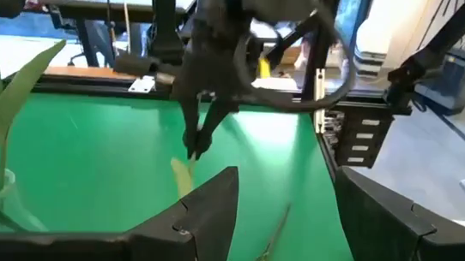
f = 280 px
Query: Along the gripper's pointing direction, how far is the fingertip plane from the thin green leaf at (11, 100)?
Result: 13.1 cm
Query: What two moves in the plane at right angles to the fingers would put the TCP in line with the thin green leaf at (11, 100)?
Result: left 22.4 cm and up 0.2 cm
